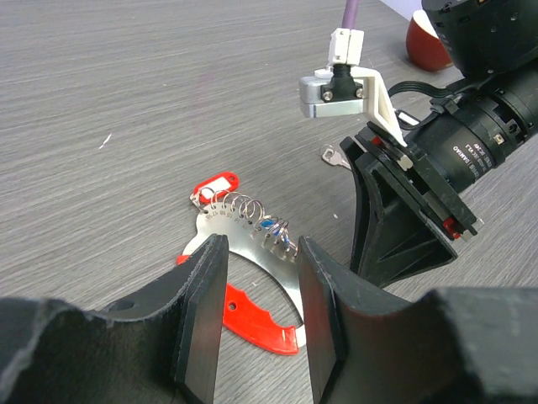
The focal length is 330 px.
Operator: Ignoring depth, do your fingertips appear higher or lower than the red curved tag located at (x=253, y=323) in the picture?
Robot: Higher
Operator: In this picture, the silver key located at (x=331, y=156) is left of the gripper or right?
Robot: Right
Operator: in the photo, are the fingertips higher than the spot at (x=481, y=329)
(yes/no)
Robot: Yes
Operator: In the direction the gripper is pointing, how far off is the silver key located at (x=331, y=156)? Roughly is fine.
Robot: About 20 centimetres
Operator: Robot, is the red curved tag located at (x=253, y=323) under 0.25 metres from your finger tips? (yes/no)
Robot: Yes
